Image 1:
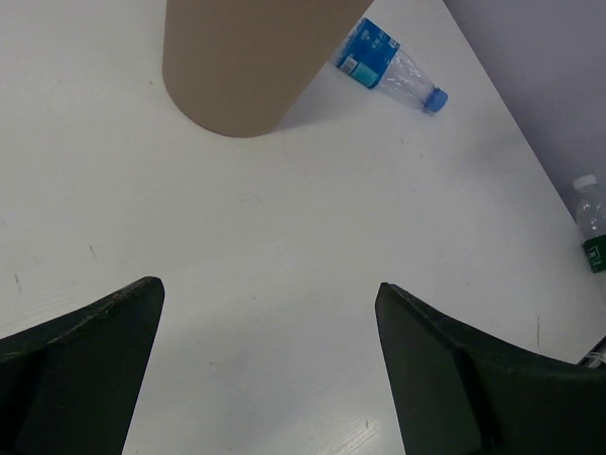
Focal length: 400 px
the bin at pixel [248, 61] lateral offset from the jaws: Left by 1.1 inches
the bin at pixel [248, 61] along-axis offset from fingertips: 10.3 inches
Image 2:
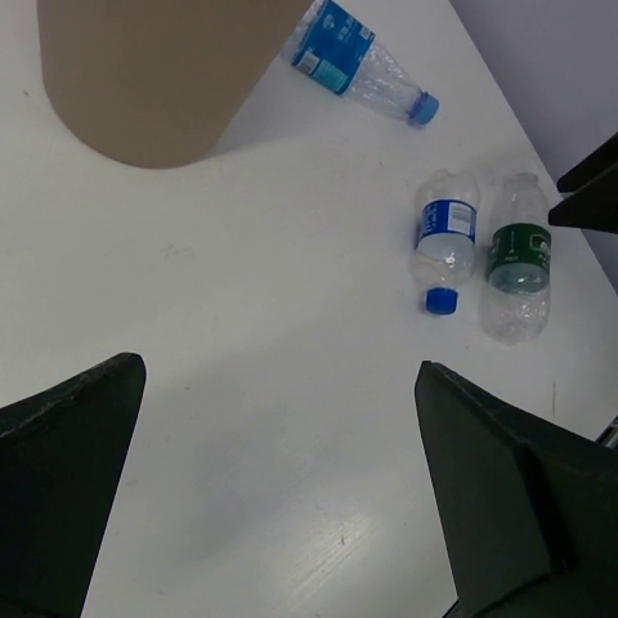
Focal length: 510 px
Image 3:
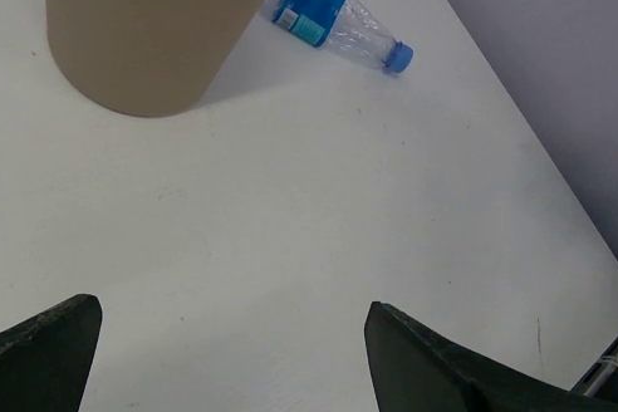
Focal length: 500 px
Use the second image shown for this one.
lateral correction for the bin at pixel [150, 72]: Left by 3.5 inches
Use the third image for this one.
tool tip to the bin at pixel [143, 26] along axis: 10.2 inches
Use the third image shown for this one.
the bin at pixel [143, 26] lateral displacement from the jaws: Left by 2.8 inches
